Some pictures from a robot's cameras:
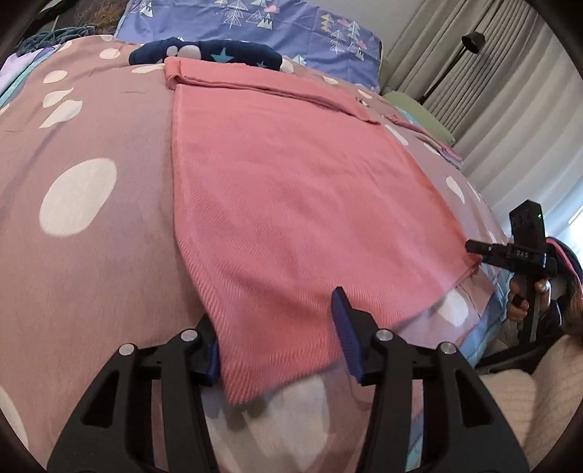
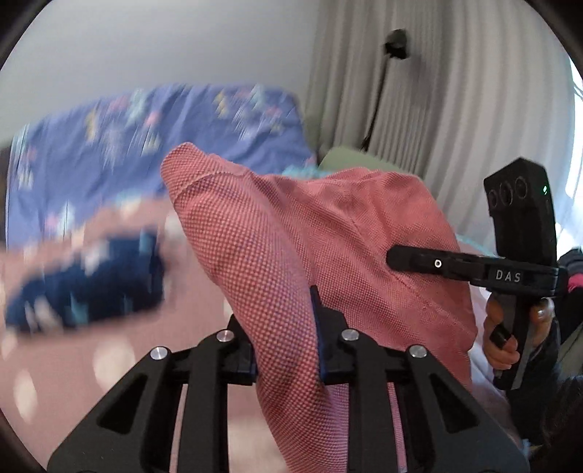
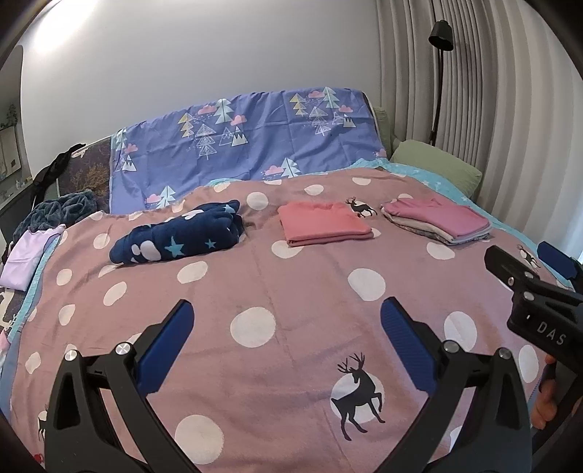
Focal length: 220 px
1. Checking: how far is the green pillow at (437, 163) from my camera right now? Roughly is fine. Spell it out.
eighty-eight centimetres
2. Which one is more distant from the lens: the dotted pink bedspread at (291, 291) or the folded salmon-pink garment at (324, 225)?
the folded salmon-pink garment
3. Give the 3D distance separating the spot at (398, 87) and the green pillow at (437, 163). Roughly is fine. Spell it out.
sixty-nine centimetres
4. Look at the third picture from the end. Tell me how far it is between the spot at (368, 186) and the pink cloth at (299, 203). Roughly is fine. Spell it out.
ten centimetres
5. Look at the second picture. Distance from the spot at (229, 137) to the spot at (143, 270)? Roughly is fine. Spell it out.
seventy-eight centimetres
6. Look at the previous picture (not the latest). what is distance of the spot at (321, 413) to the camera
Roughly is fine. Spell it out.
six centimetres
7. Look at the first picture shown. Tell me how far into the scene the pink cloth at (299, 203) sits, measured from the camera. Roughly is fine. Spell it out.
sixteen centimetres
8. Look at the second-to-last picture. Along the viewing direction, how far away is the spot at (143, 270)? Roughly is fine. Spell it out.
twenty-nine centimetres
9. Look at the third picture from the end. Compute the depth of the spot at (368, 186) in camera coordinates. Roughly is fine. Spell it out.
twenty-two centimetres
